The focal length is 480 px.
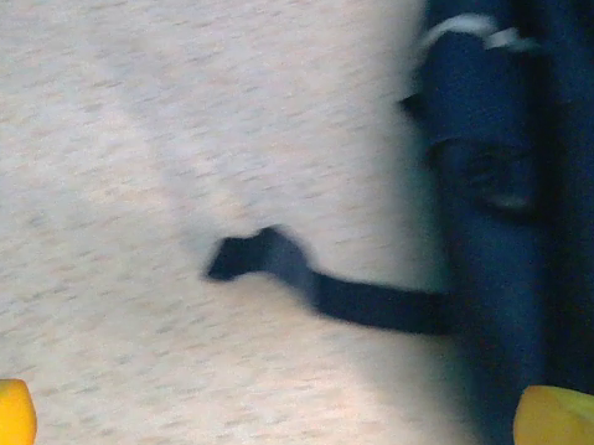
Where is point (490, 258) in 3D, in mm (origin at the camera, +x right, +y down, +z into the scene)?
(85, 16, 217)

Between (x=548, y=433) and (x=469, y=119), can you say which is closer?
(x=548, y=433)

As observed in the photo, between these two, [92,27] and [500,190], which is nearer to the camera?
[500,190]

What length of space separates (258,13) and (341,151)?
0.125m

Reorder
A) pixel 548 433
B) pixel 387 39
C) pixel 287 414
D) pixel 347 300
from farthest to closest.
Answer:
pixel 387 39 → pixel 347 300 → pixel 287 414 → pixel 548 433

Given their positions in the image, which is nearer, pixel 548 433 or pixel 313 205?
pixel 548 433

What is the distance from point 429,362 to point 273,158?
0.140 m

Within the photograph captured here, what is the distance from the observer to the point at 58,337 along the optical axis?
209 millimetres

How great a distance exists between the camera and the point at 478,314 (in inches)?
8.39

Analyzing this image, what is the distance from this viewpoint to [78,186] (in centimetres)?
24.6

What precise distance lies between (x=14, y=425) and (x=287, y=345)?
0.156 m

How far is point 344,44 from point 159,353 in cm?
24.4

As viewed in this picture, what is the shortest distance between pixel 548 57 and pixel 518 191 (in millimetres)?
89

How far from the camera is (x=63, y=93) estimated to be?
0.272 m

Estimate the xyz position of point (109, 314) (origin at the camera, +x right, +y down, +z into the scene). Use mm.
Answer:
(-88, 43, 219)

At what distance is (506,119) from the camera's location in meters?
0.246

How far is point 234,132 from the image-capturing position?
0.935 feet

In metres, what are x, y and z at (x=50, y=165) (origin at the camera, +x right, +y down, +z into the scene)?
(-0.131, -0.030, 0.248)

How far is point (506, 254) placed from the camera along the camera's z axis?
0.218 meters

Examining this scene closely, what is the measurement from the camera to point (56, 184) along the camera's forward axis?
244 millimetres

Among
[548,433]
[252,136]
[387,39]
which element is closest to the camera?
[548,433]

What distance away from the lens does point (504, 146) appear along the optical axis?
239mm

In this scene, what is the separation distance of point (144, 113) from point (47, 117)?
2.08 inches
